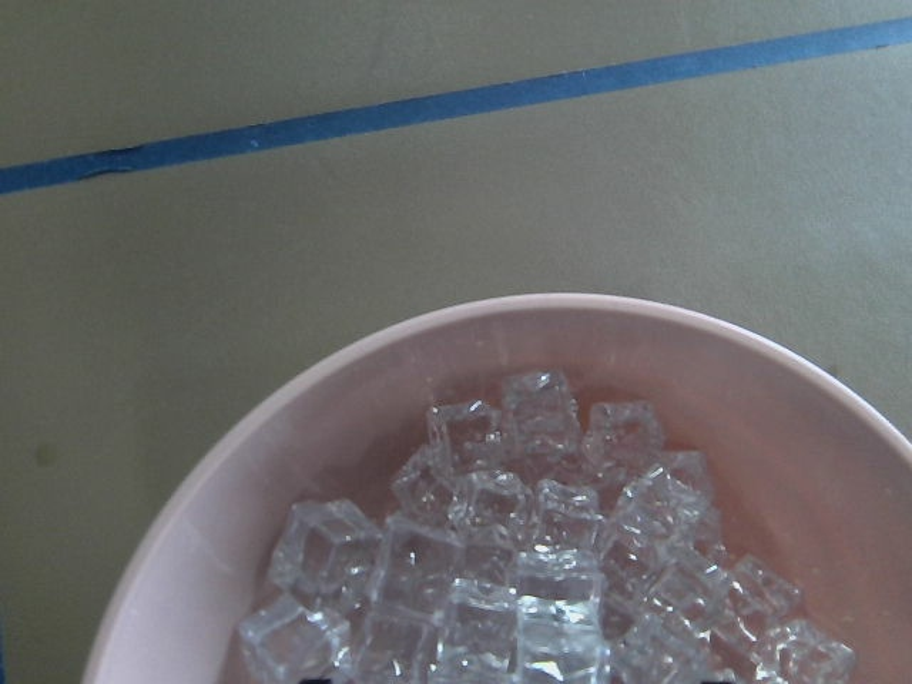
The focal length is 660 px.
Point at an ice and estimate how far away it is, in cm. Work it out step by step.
Pixel: (292, 644)
Edges: (241, 639), (348, 639)
Size in pixels = 348 - 241 = 107 px
Actual size ≈ 2.9 cm
Depth = focal length × actual size / size in pixels = 660 × 2.9 / 107 = 17.9 cm
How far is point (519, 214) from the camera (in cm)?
24.9
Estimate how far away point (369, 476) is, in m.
0.199
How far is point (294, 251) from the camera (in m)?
0.244
